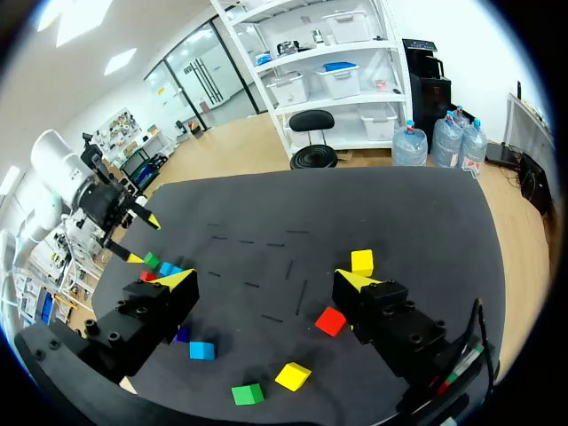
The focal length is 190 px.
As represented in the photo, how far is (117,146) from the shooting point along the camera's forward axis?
10.251 ft

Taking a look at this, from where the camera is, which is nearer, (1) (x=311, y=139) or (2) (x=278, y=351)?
(2) (x=278, y=351)

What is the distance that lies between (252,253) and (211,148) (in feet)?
10.32

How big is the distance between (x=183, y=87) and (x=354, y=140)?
12.600ft

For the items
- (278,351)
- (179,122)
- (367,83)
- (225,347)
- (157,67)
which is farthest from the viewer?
(179,122)

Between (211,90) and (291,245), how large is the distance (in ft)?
13.06

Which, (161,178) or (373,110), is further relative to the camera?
(161,178)

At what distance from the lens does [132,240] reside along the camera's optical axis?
58.0 cm

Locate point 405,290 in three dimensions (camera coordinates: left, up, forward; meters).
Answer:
(-0.061, -0.039, 0.063)

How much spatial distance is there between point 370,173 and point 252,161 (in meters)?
1.95

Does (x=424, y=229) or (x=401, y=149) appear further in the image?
(x=401, y=149)

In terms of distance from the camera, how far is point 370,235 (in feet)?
0.91

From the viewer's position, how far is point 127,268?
47.8cm

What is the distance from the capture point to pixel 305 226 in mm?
343

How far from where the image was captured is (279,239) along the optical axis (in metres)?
0.35

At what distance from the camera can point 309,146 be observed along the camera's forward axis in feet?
4.06

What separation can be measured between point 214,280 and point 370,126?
4.948ft

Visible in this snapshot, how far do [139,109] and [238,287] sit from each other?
207.81 inches

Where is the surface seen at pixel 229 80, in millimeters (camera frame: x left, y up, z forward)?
(804, 2413, 2928)

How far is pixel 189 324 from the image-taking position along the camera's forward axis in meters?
0.28

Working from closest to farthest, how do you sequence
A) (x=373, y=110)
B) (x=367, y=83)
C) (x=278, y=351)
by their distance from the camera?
(x=278, y=351)
(x=367, y=83)
(x=373, y=110)

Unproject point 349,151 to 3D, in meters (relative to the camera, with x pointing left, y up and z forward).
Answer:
(-0.723, 0.516, 1.591)

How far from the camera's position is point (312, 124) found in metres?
1.11
